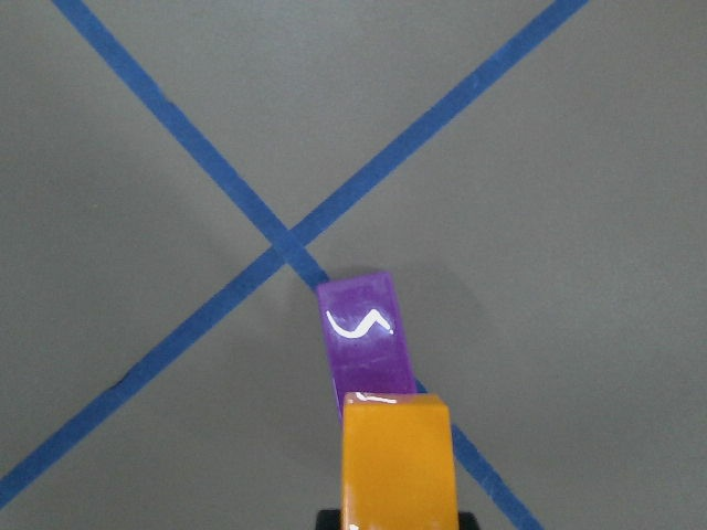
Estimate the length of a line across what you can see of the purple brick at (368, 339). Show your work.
Actual size ≈ 3.0 cm
Edge pixels: (327, 348), (403, 333)
Size in pixels = √((403 - 327)² + (348 - 333)²) = 77 px
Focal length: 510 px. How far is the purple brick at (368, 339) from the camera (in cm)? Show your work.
Depth = focal length × actual size / size in pixels = 510 × 3.0 / 77 = 19.9 cm
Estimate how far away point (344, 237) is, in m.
0.226
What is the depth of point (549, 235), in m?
0.228
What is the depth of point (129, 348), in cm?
22.5
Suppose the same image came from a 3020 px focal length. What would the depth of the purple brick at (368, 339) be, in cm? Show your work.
Depth = focal length × actual size / size in pixels = 3020 × 3.0 / 77 = 117.7 cm
